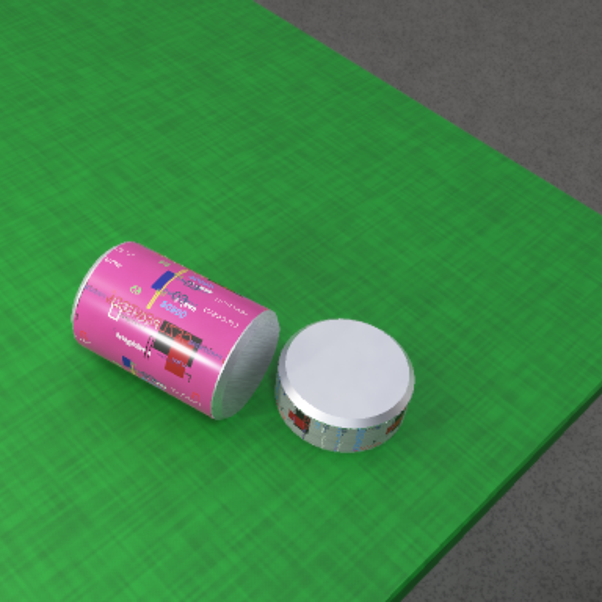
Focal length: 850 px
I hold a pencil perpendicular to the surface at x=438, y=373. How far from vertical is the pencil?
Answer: about 0°
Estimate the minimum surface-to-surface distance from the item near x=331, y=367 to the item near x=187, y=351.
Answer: about 0.5 centimetres
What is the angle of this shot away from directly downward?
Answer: about 42°
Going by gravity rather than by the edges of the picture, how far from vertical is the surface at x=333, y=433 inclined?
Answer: about 1°
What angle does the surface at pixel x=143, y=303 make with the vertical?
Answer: about 62°
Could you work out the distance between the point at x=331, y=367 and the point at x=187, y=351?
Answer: about 9.2 centimetres
